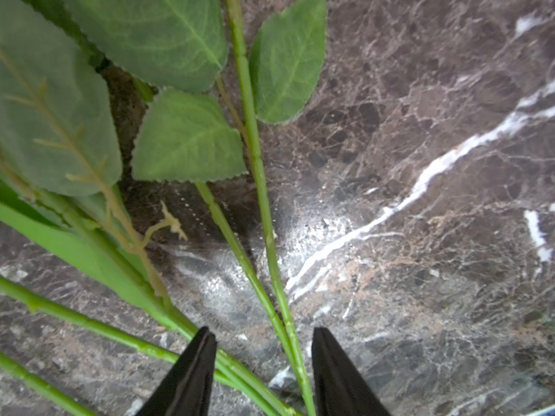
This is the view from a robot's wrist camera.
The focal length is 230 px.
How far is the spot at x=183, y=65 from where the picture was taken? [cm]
Close to 7.6cm.
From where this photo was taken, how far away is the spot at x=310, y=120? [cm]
Depth: 11.2cm.
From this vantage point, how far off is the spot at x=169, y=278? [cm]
About 12.6cm from the camera.
